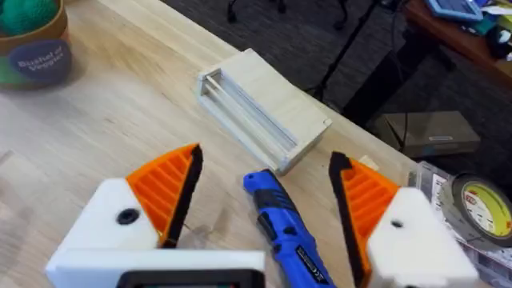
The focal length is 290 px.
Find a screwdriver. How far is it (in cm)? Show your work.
Position in the image: (282, 224)
Endpoints: (269, 240), (304, 225)
Size in pixels = sqrt((304 - 269)**2 + (240 - 225)**2) = 38 px
True size ~ 4.6 cm
Depth = focal length * true size / size in pixels = 290 * 4.6 / 38 = 35.1 cm
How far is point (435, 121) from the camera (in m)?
1.837
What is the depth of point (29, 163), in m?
0.346
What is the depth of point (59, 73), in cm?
40.1
